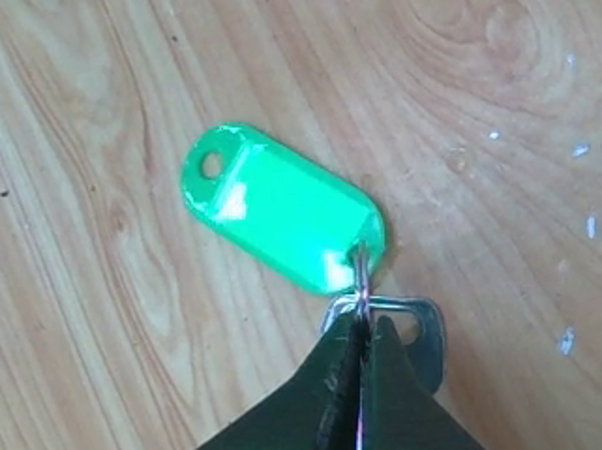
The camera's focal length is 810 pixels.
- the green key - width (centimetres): 2.1
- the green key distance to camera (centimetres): 16.1
